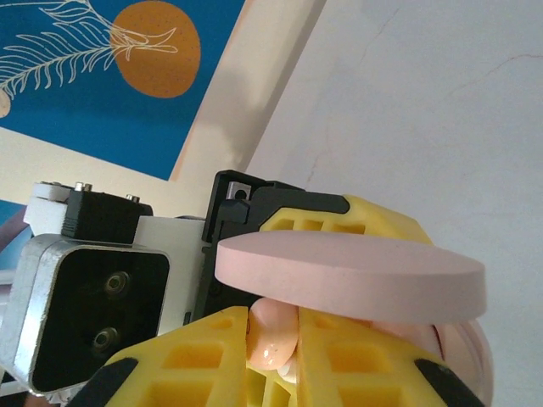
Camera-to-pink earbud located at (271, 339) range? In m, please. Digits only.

0.084

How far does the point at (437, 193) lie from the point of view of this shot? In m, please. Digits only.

0.364

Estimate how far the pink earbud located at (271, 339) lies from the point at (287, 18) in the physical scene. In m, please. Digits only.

0.734

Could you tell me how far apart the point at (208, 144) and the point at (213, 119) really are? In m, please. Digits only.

0.054

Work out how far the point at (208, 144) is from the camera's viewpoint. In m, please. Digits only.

0.707

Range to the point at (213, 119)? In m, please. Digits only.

0.691

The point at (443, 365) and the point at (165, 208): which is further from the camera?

point at (165, 208)

